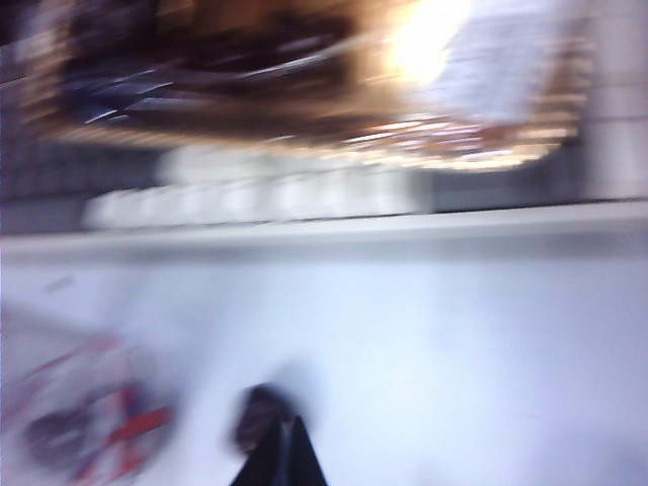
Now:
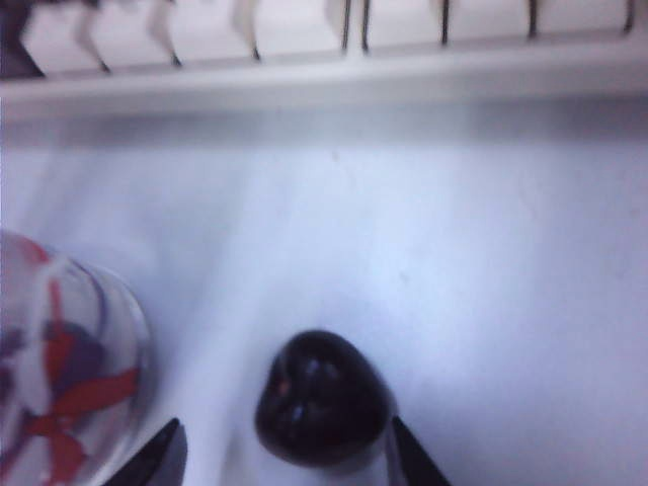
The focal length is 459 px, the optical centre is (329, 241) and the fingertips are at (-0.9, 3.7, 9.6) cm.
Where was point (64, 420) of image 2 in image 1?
[131, 434]
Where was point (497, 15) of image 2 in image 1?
[361, 207]
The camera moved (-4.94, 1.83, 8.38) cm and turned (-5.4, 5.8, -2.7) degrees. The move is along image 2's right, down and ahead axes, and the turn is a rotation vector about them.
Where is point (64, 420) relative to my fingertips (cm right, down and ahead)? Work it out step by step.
Same point in image 1: (131, 434)
Lens distortion: small
Without the rotation = (131, 434) rotated by (5.4, -5.8, 2.7) degrees = (73, 383)
Shift in y = 383 - 420 = -37 px
Pixels from centre = 383 - 241 = 142 px
Depth = (focal length * move down - pixels from centre * move ahead) / shift = (459 * 1.83 - 142 * 8.38) / (-37) = (839.97 - 1189.96) / (-37) = -349.99 / (-37) = 9.5 cm
Right of the camera = (x - centre x) * depth / focal length = (64 - 329) * 9.5 / 459 = -5.5 cm
Down from the camera = (y - centre y) * depth / focal length = (420 - 241) * 9.5 / 459 = 3.7 cm
From the fingertips = (right, down, depth) - fingertips = (-5.5, 3.7, 9.5) - (-0.9, 3.7, 9.6) = (-4.6, 0.0, -0.1) cm
Between the fingers? maybe
